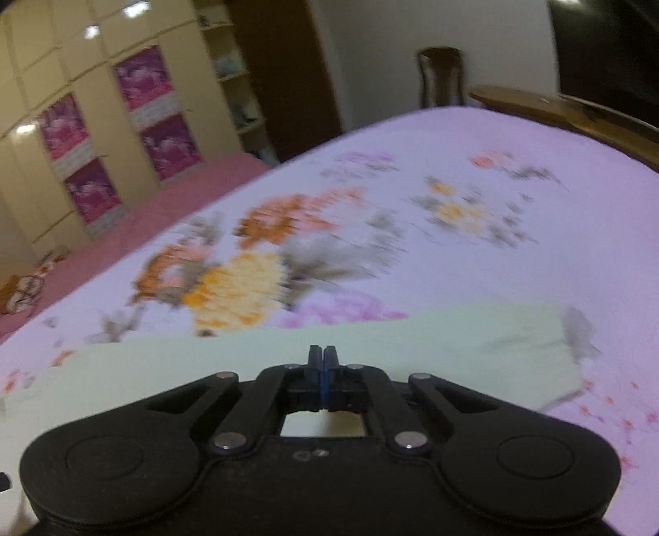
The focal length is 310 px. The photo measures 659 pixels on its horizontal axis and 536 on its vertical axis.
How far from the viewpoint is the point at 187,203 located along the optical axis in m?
1.41

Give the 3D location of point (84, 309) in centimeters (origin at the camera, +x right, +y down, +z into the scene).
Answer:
(-38.2, 4.2, 38.5)

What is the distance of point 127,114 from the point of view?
70.11 inches

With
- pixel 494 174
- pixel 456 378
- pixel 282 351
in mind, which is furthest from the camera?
pixel 494 174

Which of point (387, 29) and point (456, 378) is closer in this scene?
point (456, 378)

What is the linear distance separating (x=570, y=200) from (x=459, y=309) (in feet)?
0.68

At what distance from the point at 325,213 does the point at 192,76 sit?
242.1cm

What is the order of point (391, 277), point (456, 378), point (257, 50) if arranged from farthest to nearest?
point (257, 50) > point (391, 277) > point (456, 378)

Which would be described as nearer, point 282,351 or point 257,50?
point 282,351

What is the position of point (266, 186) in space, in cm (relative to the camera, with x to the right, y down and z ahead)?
(-9.4, -15.8, 48.3)

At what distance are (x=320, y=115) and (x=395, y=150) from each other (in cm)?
298.9

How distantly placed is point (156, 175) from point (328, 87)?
2.00 meters

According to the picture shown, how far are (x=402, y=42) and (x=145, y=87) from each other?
2031 mm

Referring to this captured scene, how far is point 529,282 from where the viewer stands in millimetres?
200

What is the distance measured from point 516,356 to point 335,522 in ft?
0.56

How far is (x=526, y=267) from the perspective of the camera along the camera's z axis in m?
0.21

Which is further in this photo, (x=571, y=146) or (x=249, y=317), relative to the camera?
(x=571, y=146)

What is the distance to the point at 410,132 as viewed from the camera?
491 millimetres

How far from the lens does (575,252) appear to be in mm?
203

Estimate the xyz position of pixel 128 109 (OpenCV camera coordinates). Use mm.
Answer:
(-1510, -1347, 1762)

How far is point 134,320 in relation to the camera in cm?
32.3

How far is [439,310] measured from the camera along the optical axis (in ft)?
0.69

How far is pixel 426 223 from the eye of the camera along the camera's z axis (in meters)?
0.29
